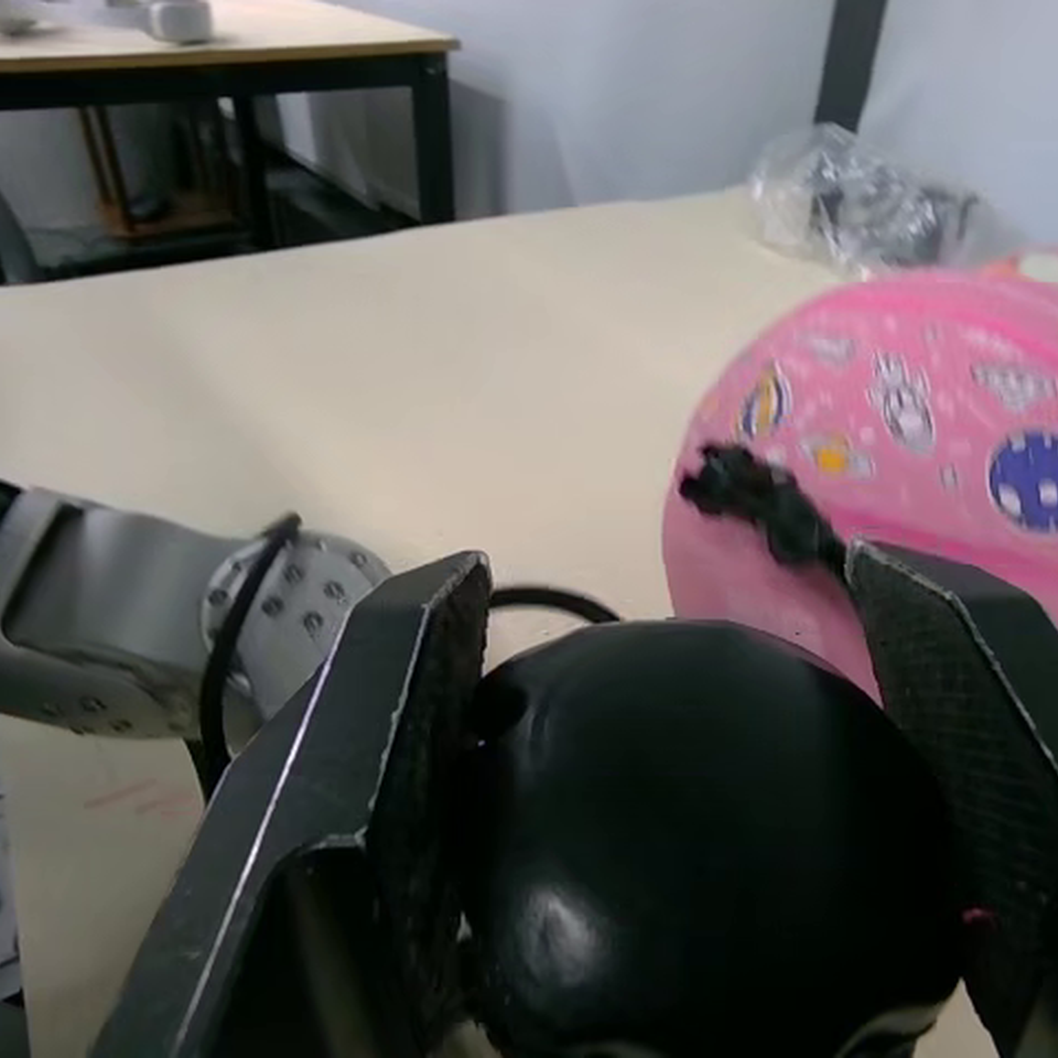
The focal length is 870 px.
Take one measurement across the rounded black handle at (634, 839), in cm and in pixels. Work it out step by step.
Actual size ≈ 4.2 cm
Edge pixels: (461, 839), (948, 839)
Apparent size = 948 − 461 = 487 px
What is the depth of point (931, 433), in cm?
21.6
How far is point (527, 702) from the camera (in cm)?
7.8
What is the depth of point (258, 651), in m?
0.242
